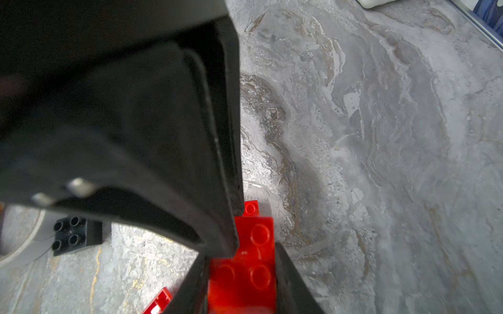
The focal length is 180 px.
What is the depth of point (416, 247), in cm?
16.4
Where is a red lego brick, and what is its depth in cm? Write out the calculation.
Position in the image: (241, 285)
Edges: (210, 263), (274, 262)
Span in pixels = √((274 − 210)² + (263 − 262)²) = 64 px
Real span ≈ 3.0 cm
Depth = focal length × real span ÷ span in pixels = 180 × 3.0 ÷ 64 = 8.4 cm
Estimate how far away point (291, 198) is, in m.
0.18
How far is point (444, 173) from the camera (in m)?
0.18
